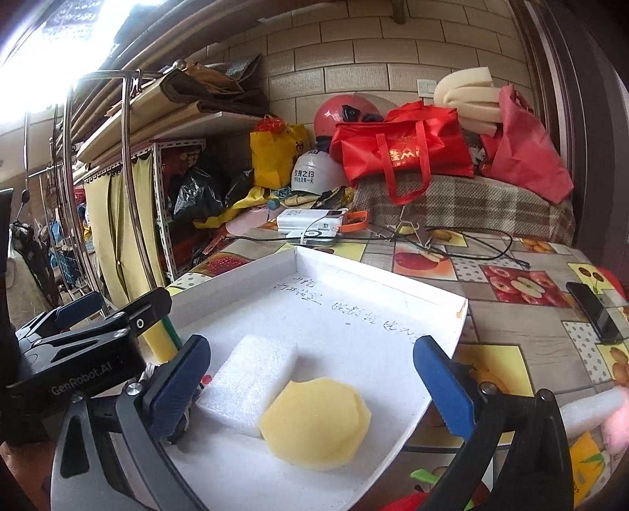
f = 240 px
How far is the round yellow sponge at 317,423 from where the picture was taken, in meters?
0.121
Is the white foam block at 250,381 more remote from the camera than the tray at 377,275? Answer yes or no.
No.
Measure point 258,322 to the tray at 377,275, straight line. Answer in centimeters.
14.4
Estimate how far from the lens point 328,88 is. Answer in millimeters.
827
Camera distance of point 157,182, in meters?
0.775
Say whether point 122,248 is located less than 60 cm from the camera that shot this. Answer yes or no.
No.
